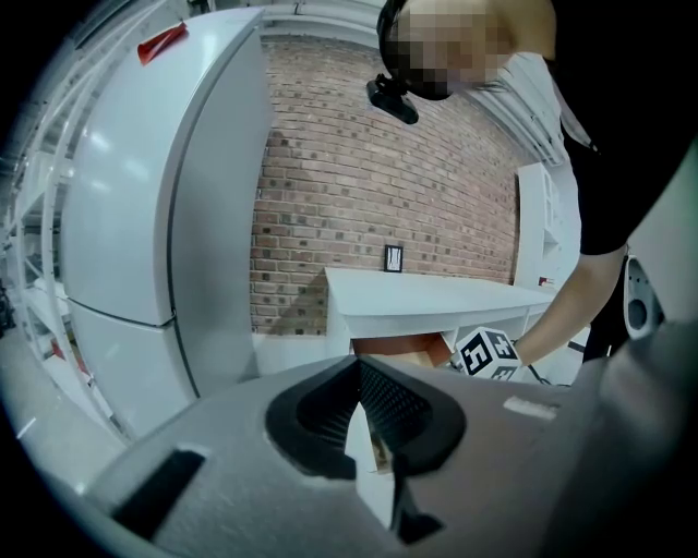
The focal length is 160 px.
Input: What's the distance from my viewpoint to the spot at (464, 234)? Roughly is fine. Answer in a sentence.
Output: By my estimate, the spot at (464, 234) is 1047 millimetres from the camera.
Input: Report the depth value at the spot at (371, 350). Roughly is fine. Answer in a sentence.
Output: From where the picture was taken, the spot at (371, 350) is about 448 millimetres away.
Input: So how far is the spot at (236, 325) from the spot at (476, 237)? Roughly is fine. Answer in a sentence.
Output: The spot at (236, 325) and the spot at (476, 237) are 1577 millimetres apart.
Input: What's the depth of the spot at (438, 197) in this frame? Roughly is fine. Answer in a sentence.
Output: The photo places the spot at (438, 197) at a depth of 950 millimetres.
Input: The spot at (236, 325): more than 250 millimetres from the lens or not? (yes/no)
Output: yes
